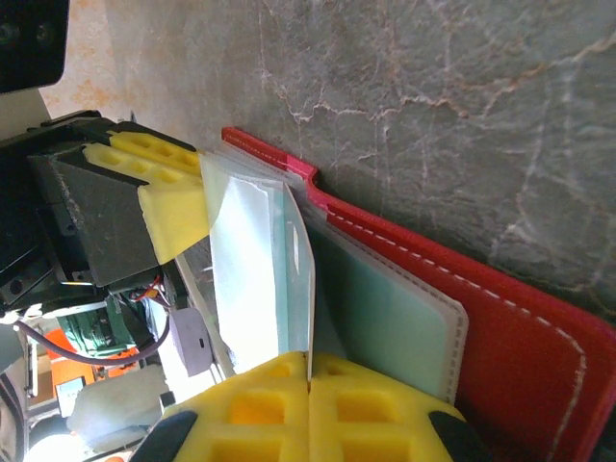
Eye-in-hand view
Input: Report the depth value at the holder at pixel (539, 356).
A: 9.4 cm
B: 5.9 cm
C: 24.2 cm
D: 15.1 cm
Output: B
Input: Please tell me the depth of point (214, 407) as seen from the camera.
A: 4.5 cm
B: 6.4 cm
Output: B
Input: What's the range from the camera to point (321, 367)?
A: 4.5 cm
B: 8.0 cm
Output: B
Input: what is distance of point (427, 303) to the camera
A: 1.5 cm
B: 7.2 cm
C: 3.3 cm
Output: B
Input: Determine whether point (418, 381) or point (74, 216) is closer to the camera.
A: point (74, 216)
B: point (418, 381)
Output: B
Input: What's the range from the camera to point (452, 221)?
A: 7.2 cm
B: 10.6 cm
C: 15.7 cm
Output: A
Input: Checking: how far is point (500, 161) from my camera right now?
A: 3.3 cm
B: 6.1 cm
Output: B
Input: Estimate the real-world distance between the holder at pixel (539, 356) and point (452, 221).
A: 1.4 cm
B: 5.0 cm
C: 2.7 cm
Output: C
